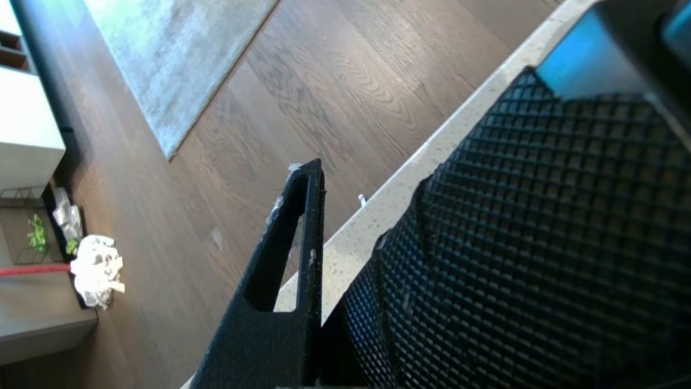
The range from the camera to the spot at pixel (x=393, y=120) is 134.0 cm.
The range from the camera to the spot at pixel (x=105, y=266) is 218.5 cm.
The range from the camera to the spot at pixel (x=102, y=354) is 224.4 cm.
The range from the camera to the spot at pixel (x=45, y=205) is 246.8 cm.
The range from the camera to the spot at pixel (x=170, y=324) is 194.6 cm.
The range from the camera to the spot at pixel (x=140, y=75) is 210.8 cm.
